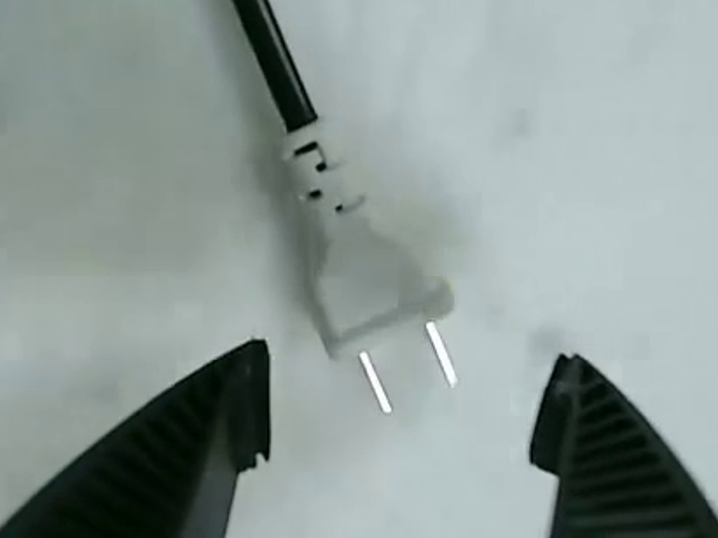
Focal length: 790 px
In camera coordinates, the spot at (x=399, y=453) has a depth of 16 cm.
By my estimate, the two-prong plug located at (x=365, y=268) is 14 cm from the camera.
From the viewpoint of this photo, the spot at (x=598, y=48) is 14 cm away.
In this image, the depth of the spot at (x=669, y=163) is roughly 15 cm.
